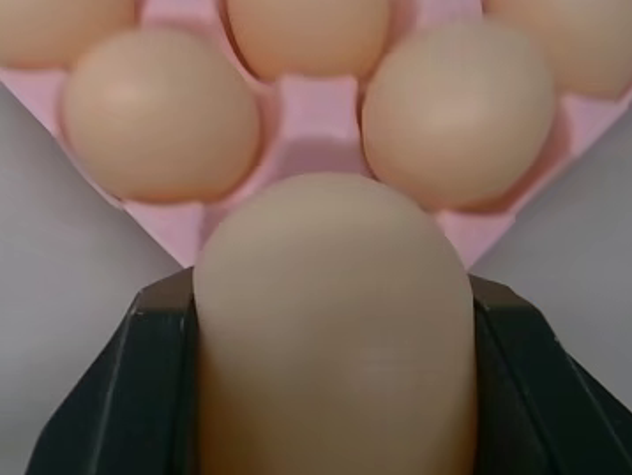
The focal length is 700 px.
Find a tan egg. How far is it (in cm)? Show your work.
Pixel: (163, 128)
Opposite edges: (62, 115), (258, 115)
Size in the image = 258 - 62 = 196 px
Real size: about 4.1 cm
Depth = focal length * real size / size in the image = 700 * 4.1 / 196 = 14.6 cm
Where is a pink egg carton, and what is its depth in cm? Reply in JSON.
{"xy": [311, 117], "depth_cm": 14.9}
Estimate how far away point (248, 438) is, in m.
0.077
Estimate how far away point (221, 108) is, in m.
0.143
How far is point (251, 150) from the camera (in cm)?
15.0
